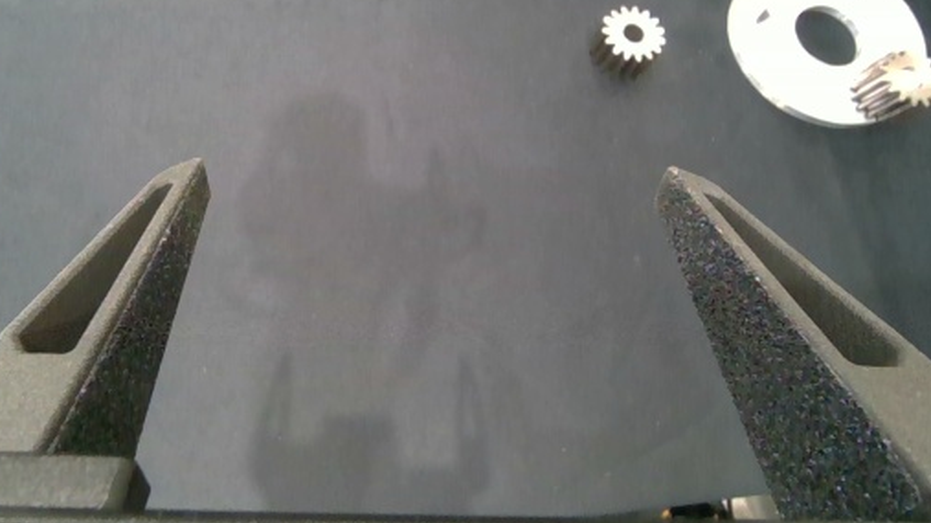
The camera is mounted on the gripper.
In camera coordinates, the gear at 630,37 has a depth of 16.1 in.
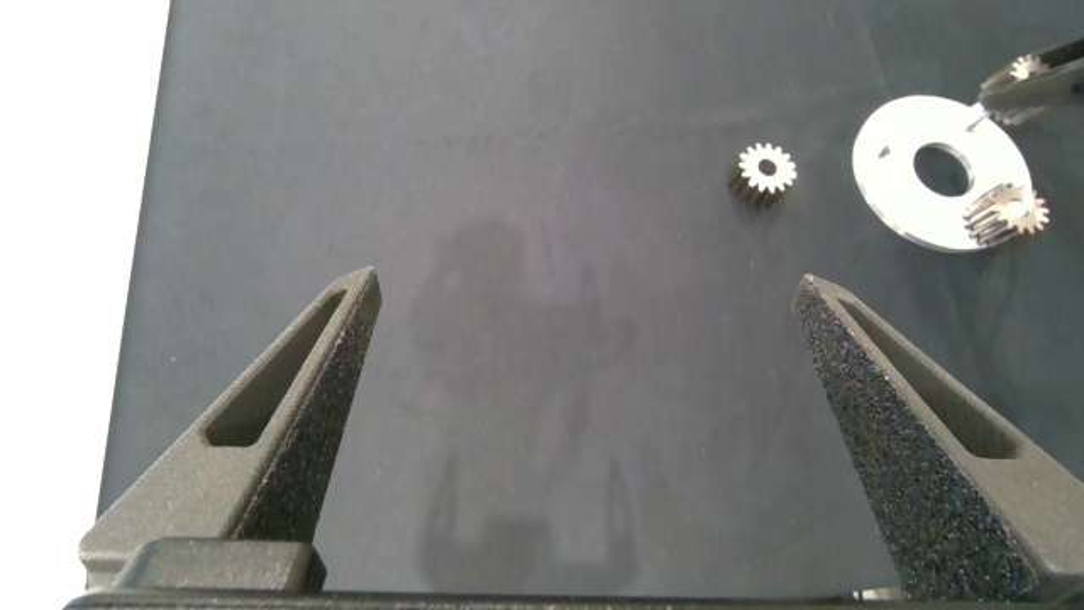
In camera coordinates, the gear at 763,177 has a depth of 15.9 in.
